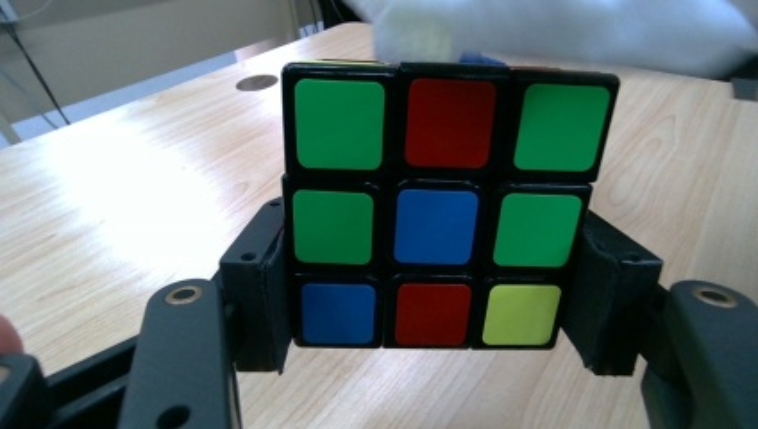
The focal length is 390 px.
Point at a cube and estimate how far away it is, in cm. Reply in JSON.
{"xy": [437, 215], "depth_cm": 7.9}
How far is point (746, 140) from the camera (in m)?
0.293
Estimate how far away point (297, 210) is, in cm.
8.0
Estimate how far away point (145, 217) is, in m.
0.271
